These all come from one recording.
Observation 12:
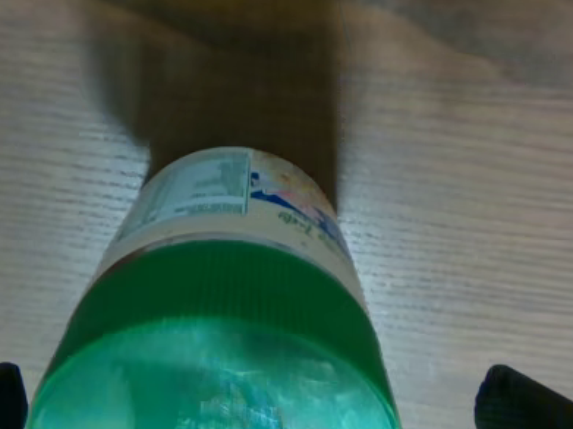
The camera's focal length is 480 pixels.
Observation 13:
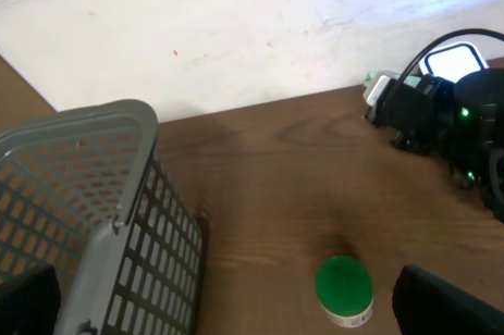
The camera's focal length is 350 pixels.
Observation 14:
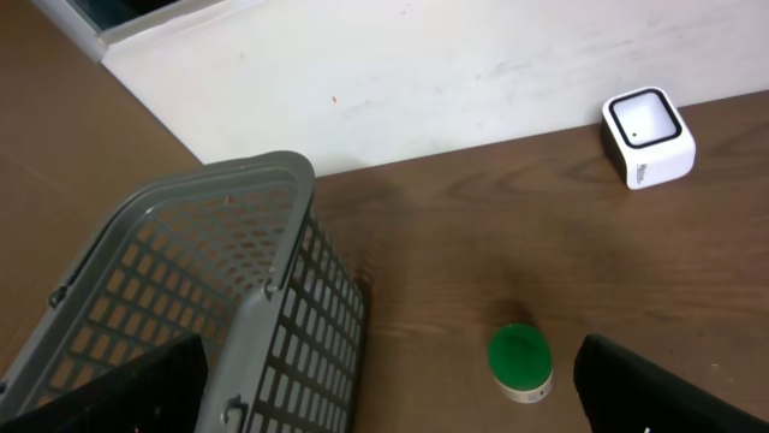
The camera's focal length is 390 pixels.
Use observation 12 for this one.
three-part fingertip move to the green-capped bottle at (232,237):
0.2 cm to the left, 3.2 cm up and 0.6 cm forward
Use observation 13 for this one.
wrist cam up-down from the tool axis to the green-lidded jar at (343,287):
24.3 cm down
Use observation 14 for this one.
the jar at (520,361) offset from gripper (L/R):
14.0 cm to the right
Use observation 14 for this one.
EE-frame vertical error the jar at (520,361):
24.5 cm down
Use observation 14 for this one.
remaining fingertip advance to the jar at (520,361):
23.1 cm
